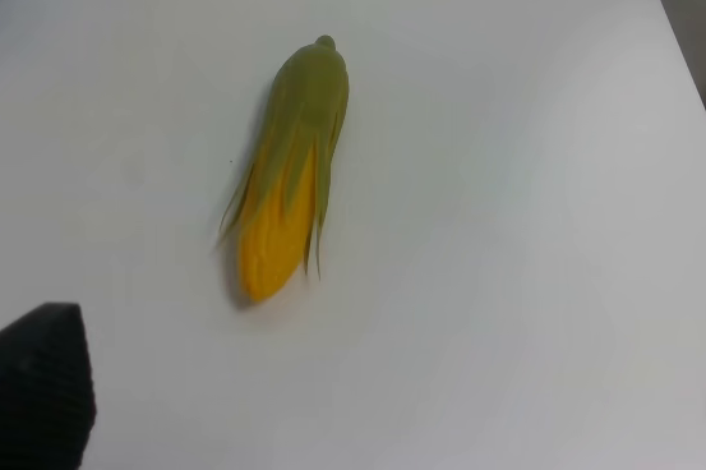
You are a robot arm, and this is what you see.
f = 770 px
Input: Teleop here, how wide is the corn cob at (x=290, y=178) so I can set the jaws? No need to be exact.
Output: 5 centimetres
